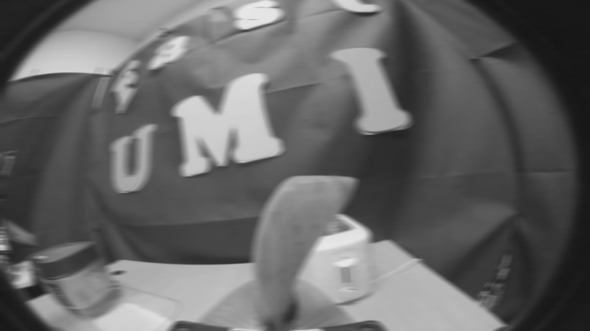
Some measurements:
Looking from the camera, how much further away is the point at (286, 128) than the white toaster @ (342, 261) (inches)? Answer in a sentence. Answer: Relative to the white toaster @ (342, 261), the point at (286, 128) is further back by 10.5 in.
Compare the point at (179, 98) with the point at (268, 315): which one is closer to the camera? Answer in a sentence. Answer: Comparing how far the point at (179, 98) and the point at (268, 315) are from the camera, the nearer is the point at (268, 315).
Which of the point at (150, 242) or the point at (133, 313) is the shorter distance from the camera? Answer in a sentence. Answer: Of the point at (133, 313) and the point at (150, 242), the one nearer the lens is the point at (133, 313).
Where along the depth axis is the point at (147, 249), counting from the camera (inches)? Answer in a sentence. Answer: From the lens, the point at (147, 249) is about 24.3 in away.
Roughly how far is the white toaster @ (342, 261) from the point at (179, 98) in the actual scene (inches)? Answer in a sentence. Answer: Going straight from the white toaster @ (342, 261) to the point at (179, 98) covers 30.5 in.
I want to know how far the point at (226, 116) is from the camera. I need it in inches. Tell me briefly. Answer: The scene depth at the point at (226, 116) is 23.3 in.
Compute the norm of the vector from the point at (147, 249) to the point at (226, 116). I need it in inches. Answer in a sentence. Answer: Measured in 3D, the distance from the point at (147, 249) to the point at (226, 116) is 26.9 in.
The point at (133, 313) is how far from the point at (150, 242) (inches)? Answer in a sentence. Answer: Measured point to point, the point at (150, 242) and the point at (133, 313) are 17.1 in apart.
